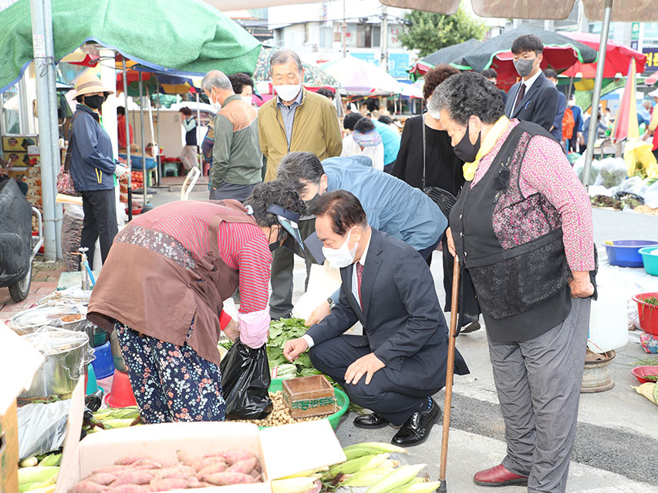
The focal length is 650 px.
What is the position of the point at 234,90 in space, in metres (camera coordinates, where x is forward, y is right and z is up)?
(7.36, -1.06, 1.76)

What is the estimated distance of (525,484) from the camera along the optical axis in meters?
3.09

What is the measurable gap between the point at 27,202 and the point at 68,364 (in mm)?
3437

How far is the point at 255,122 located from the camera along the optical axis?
21.2 ft

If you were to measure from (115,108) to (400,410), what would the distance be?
840 centimetres

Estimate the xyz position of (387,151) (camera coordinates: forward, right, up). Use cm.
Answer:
(871, 79, 128)

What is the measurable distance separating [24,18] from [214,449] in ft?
22.7

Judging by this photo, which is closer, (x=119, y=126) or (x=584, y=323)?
(x=584, y=323)

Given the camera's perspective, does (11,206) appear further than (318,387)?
Yes

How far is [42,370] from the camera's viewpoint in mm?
3462

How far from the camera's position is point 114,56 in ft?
29.1

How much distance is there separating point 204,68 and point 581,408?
520 centimetres

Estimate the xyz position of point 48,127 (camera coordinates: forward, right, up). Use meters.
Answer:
(7.80, -3.33, 1.42)

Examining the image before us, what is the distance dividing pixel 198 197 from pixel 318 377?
415 inches

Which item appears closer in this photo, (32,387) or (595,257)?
(595,257)

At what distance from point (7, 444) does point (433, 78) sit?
3.70m

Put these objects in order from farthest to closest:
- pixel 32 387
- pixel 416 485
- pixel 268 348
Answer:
pixel 268 348 → pixel 32 387 → pixel 416 485

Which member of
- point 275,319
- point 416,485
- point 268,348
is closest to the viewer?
point 416,485

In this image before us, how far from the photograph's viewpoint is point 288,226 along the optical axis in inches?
116

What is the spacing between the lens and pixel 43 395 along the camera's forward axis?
3.50 meters

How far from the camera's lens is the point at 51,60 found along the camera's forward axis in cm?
742

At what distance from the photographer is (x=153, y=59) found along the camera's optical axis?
22.4 ft

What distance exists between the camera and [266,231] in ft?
9.54
